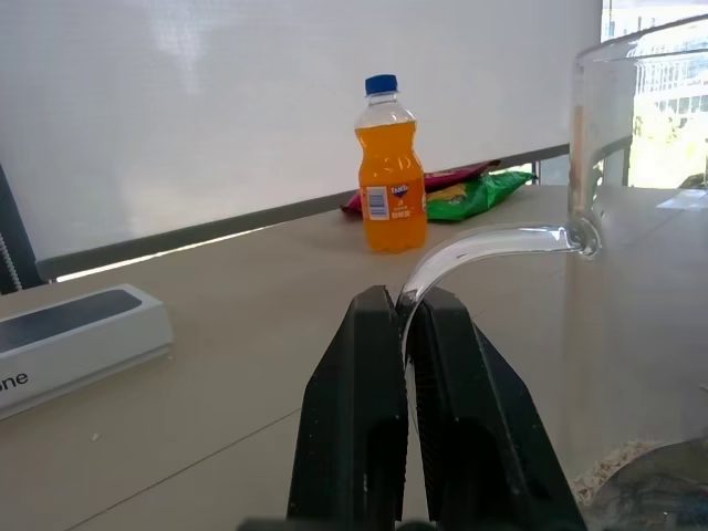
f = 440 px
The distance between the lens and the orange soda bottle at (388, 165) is 40.7 cm.
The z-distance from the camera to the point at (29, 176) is 56.2 cm.
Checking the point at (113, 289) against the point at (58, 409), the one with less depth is the point at (58, 409).
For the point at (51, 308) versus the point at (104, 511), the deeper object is the point at (51, 308).
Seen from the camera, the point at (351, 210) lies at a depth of 60.4 cm.
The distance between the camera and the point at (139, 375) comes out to 26.4 cm.
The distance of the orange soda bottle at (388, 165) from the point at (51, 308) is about 29.2 cm.
